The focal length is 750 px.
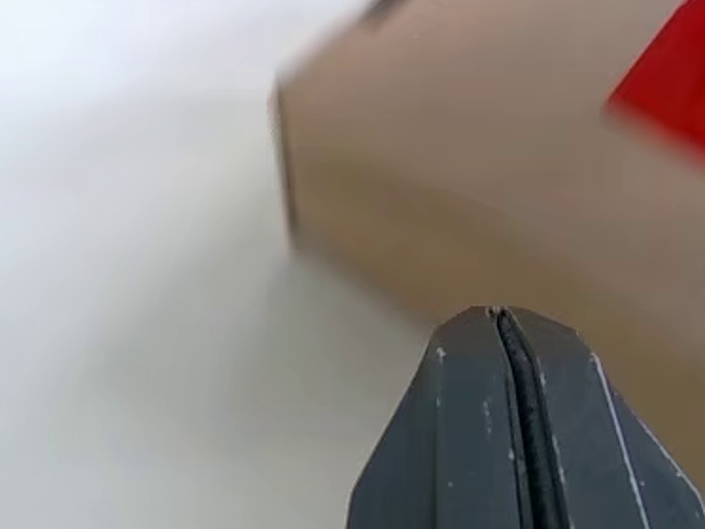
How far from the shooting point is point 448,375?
7.0 cm

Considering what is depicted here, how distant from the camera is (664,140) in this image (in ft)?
0.463

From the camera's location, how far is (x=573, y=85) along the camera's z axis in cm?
14.8

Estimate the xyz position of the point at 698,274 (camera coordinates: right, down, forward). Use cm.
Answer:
(6.0, 0.2, 12.4)

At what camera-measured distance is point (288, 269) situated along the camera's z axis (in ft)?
0.640

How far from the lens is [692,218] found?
131 mm

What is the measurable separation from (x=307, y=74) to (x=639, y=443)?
0.109 m

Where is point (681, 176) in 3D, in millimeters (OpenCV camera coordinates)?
(63, -17, 136)

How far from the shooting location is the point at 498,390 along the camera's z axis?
68 mm

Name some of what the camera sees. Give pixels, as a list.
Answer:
- box [673, 223]

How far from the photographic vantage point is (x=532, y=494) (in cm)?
6.0

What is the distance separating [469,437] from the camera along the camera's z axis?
2.48 inches
